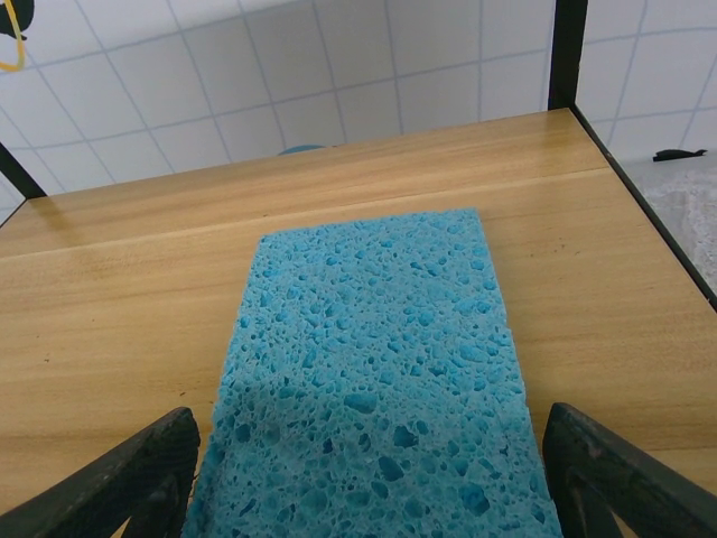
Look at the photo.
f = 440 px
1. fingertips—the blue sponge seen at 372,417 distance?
3 mm, roughly.
